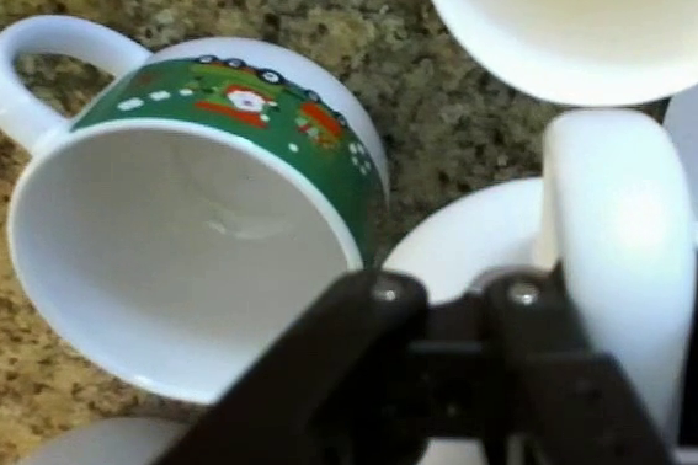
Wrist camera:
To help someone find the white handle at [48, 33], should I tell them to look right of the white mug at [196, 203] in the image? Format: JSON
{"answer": "no"}
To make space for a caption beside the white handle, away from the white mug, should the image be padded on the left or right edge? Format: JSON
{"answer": "left"}
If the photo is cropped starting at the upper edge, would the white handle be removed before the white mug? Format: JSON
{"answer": "yes"}
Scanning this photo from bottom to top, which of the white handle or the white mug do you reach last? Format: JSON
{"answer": "the white handle"}
